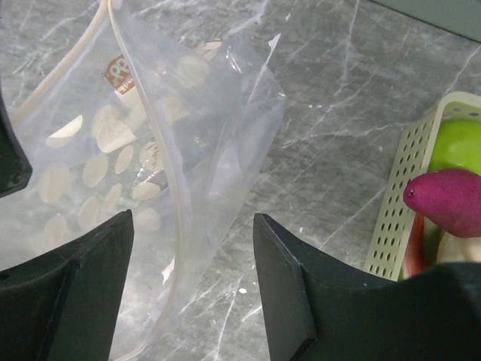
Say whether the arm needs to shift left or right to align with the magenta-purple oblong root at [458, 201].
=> right
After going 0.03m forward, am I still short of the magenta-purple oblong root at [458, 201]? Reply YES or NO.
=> YES
